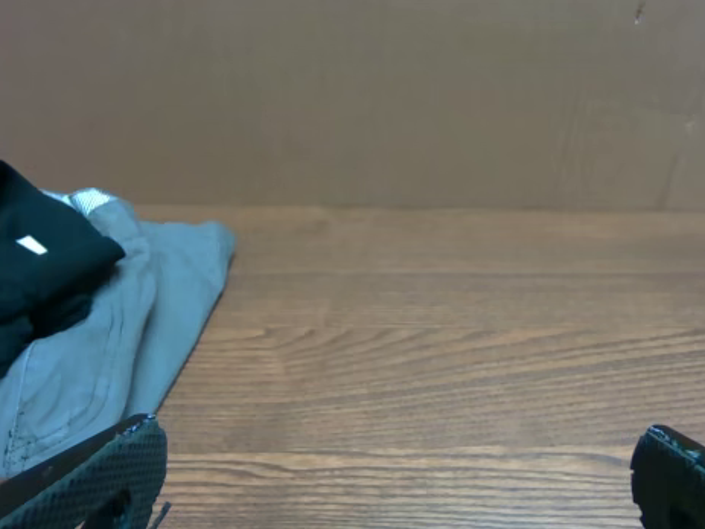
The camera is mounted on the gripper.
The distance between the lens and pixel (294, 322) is 41.5 cm.
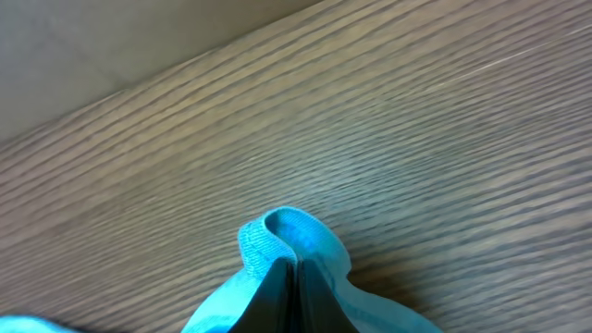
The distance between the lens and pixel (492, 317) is 12.2 cm.
